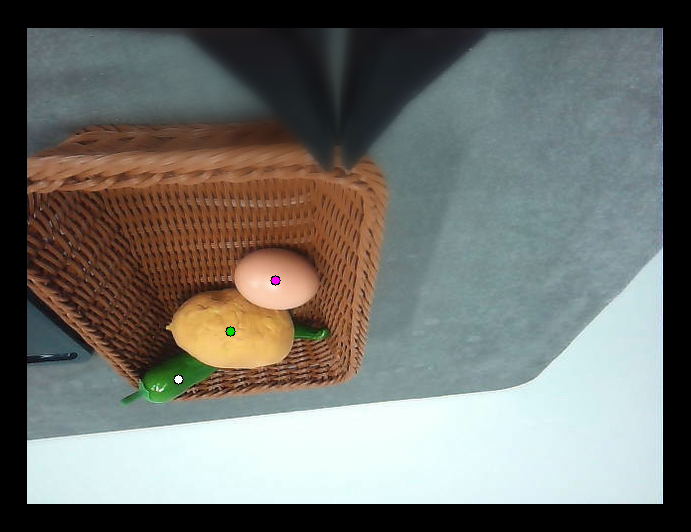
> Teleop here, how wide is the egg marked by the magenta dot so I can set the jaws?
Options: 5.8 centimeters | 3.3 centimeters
5.8 centimeters
